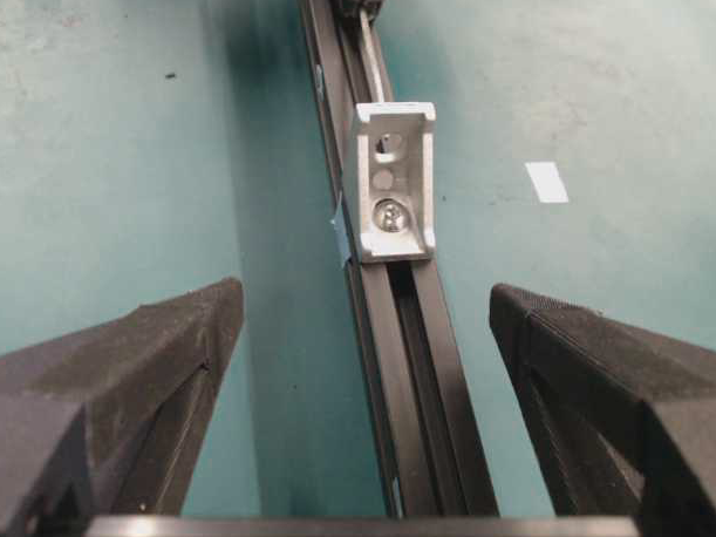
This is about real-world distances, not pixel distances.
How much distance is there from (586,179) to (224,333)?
0.510 feet

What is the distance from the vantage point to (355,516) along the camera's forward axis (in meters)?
0.182

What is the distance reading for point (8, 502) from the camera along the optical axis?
3.62 inches

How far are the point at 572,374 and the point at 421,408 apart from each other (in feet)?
0.178

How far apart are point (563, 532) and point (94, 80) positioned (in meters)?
0.223

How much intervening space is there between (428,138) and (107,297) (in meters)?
0.099

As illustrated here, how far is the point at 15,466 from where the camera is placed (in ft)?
0.293

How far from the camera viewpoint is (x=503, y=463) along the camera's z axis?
0.638 feet

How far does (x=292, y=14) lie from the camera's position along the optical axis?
285 mm

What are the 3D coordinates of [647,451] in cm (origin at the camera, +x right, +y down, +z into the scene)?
(3.5, 2.2, 9.1)

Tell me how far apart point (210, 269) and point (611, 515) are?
132 millimetres

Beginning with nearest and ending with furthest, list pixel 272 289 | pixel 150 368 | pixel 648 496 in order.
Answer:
1. pixel 648 496
2. pixel 150 368
3. pixel 272 289

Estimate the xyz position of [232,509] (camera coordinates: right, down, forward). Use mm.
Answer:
(-30, 58, 179)

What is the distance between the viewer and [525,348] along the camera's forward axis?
140 millimetres

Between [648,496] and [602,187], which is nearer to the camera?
[648,496]

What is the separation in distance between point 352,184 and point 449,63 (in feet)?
0.394

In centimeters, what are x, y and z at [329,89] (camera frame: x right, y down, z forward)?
(-0.8, -5.1, 21.3)

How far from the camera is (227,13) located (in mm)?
280

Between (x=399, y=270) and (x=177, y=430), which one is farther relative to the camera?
(x=399, y=270)

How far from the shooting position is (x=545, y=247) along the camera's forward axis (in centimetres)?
23.8

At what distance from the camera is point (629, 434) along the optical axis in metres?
0.095

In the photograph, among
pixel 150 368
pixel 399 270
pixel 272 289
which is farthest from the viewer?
pixel 272 289

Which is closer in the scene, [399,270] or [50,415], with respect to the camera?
[50,415]
